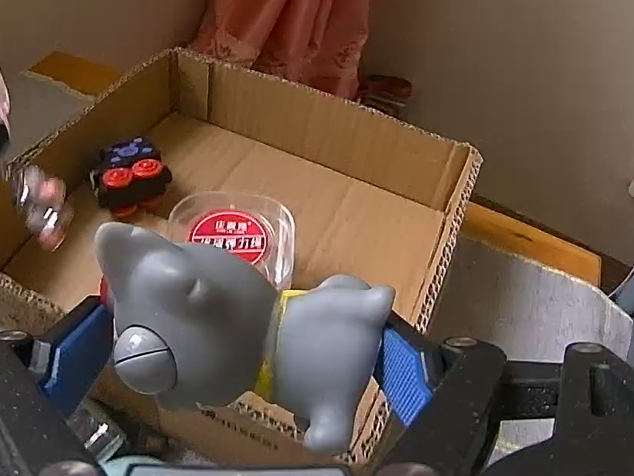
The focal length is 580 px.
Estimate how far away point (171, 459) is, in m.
0.278
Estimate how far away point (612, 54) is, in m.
0.852
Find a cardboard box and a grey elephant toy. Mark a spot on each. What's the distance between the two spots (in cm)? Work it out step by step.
Cardboard box: pixel (375, 194), depth ≈ 42.7 cm
Grey elephant toy: pixel (204, 329), depth ≈ 11.8 cm
Offset across the image ≈ 11.3 cm
Depth offset = 42.7 - 11.8 = 30.9 cm
Total distance = √(offset across the image² + depth offset²) = √(11.3² + 30.9²) = 32.9 cm
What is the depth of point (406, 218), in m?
0.410
